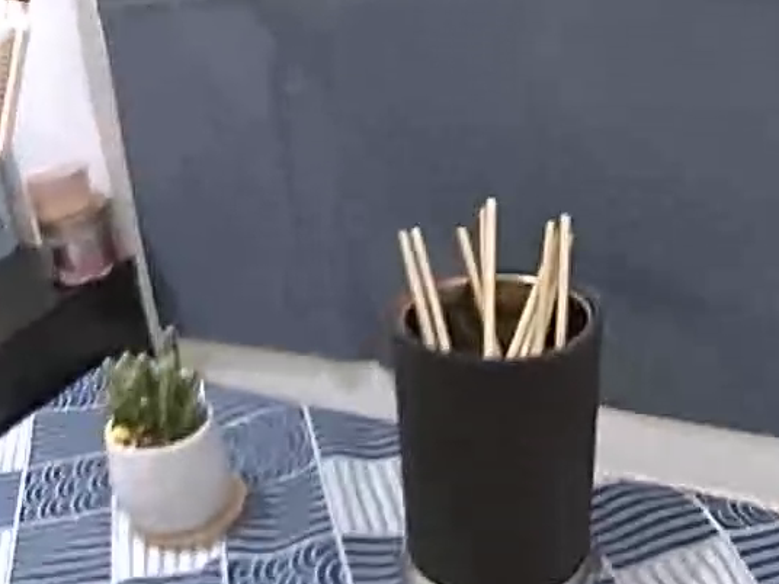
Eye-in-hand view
Now determine: the dark round utensil holder or the small potted plant, which is farther from the camera?
=> small potted plant
I'd like the real length of the small potted plant, please. In centimeters, please. Digits only.
=> 12.3
